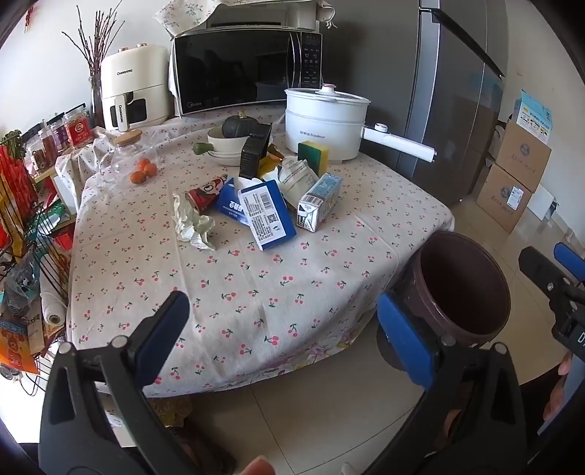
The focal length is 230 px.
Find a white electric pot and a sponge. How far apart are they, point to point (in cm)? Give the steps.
White electric pot: pixel (324, 116), depth ≈ 47.5 cm
Sponge: pixel (315, 154), depth ≈ 41.0 cm
Difference across the image ≈ 12.8 cm
Depth difference = 47.5 − 41.0 = 6.5 cm
Total distance = √(difference across the image² + depth difference²) = √(12.8² + 6.5²) = 14.4 cm
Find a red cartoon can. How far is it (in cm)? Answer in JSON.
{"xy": [202, 197], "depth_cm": 36.8}
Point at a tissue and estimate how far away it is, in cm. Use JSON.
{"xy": [192, 226], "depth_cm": 30.7}
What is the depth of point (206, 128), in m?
0.611
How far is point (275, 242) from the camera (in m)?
0.321
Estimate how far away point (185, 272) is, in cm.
29.7
